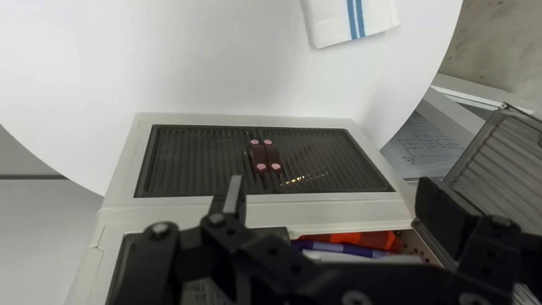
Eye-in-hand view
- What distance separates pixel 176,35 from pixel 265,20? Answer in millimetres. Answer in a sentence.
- The vector from pixel 176,35 to pixel 265,20 has a length of 158mm.
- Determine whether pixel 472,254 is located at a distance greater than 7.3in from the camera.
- no
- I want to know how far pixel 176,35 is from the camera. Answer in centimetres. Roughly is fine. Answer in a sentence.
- In this image, the depth of pixel 176,35 is roughly 54cm.
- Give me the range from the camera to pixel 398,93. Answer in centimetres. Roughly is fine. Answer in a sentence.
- Along the camera's viewing axis, pixel 398,93 is 68cm out.
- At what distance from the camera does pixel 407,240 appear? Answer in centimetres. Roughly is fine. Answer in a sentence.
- The range from the camera to pixel 407,240 is 45cm.
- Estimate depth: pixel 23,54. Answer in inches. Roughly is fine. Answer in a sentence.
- The depth of pixel 23,54 is 20in.
